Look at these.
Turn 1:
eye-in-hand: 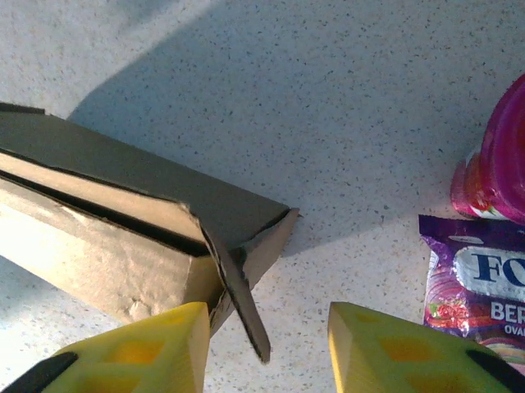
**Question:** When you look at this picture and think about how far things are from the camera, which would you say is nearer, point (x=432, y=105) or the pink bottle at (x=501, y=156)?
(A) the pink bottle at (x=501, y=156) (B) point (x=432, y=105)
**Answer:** (A) the pink bottle at (x=501, y=156)

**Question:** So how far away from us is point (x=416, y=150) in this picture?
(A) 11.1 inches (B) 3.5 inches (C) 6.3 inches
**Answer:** (A) 11.1 inches

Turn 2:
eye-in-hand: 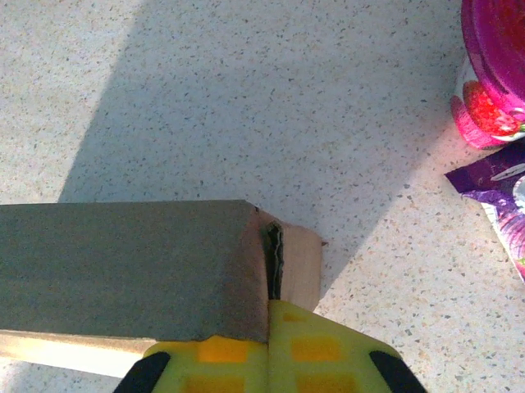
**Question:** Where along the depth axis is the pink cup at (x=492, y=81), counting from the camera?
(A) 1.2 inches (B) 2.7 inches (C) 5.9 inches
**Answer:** (C) 5.9 inches

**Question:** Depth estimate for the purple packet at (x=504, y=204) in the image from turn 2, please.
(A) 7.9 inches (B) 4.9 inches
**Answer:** (A) 7.9 inches

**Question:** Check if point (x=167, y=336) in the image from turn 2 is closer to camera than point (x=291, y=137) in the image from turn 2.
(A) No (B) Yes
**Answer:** (B) Yes

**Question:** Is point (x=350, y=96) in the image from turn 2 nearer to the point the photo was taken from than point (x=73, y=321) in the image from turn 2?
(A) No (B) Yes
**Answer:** (A) No

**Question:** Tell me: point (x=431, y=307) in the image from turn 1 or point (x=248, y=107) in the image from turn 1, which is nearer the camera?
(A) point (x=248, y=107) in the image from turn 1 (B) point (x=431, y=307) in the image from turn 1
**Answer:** (B) point (x=431, y=307) in the image from turn 1

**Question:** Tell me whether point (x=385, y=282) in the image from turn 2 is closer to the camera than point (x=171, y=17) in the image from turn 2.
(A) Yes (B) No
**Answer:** (A) Yes

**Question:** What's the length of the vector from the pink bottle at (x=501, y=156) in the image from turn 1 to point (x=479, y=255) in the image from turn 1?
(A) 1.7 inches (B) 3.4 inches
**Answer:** (B) 3.4 inches

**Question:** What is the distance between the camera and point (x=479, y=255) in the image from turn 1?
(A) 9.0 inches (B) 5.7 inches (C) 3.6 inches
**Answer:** (A) 9.0 inches

